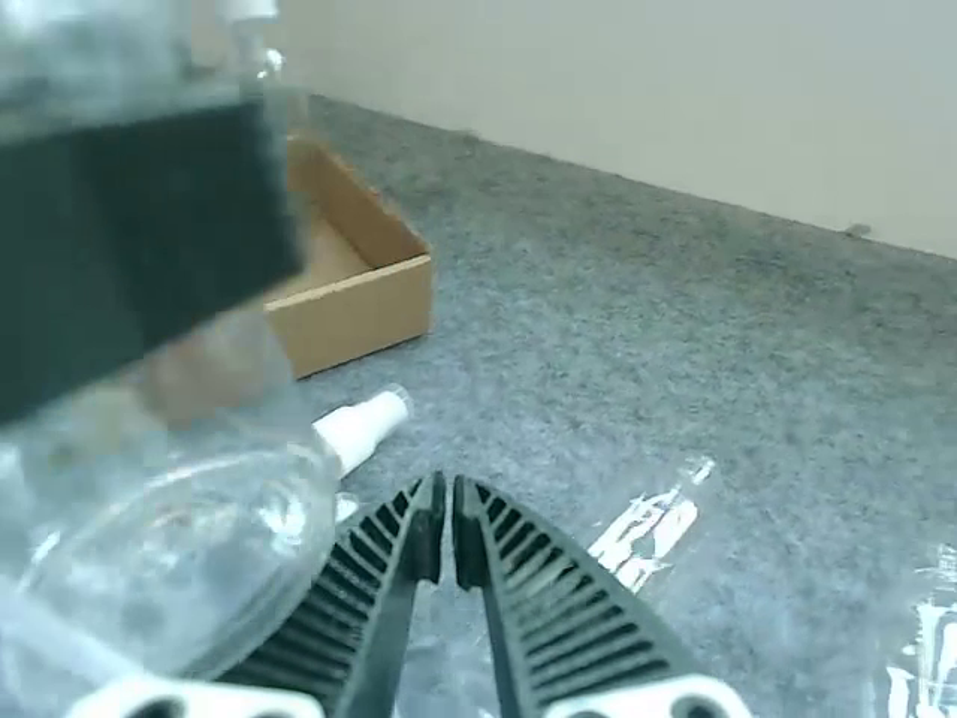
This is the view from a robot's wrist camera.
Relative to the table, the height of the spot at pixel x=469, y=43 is seventy-nine millimetres.
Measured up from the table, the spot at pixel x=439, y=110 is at thirty millimetres.
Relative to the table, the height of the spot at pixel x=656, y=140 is forty-two millimetres.
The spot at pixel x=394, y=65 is fifty-four millimetres above the table.
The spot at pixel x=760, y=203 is seventeen millimetres above the table.
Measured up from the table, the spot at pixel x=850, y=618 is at zero millimetres.
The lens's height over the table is two hundred six millimetres.
